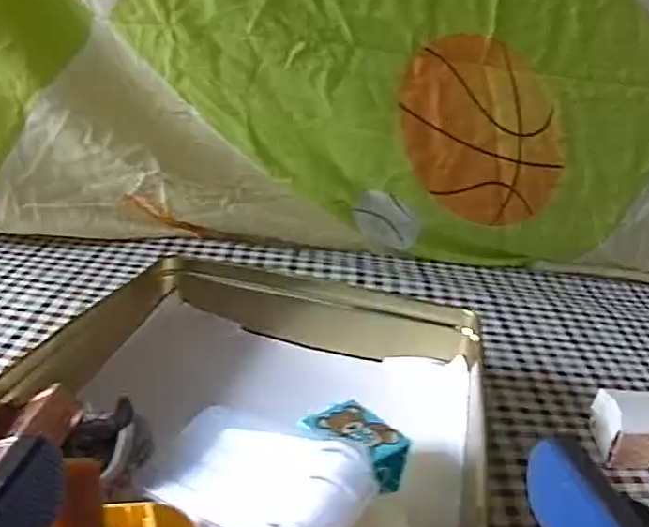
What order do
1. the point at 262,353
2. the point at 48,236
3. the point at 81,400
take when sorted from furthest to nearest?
the point at 48,236
the point at 262,353
the point at 81,400

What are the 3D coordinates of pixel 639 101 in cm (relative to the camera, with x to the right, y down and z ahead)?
(28.4, -14.6, 44.7)

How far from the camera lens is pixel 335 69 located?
424 mm

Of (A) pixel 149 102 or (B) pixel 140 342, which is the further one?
(A) pixel 149 102

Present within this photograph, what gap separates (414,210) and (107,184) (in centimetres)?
26.3

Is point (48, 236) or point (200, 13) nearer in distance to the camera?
point (200, 13)

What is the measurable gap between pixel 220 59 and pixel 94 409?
0.933ft

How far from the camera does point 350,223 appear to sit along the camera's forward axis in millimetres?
500

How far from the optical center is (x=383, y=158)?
45.7 centimetres

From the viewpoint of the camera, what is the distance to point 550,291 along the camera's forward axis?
49.0cm

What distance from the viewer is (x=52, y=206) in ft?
1.501

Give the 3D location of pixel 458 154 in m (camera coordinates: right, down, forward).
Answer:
(0.109, -0.089, 0.454)

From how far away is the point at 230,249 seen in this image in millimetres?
492

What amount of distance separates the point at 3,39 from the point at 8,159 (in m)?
0.104

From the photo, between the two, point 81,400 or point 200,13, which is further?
point 200,13

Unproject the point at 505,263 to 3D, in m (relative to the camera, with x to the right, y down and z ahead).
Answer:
(0.168, -0.001, 0.515)

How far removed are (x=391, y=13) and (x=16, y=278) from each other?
35.4 centimetres

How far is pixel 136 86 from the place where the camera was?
43.4 cm

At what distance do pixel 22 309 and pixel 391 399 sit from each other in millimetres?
255

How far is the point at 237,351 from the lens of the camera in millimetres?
330

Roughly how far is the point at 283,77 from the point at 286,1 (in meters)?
0.060

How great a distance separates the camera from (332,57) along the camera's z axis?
0.421 metres

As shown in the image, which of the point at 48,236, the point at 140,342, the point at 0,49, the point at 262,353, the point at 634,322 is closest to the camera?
the point at 140,342
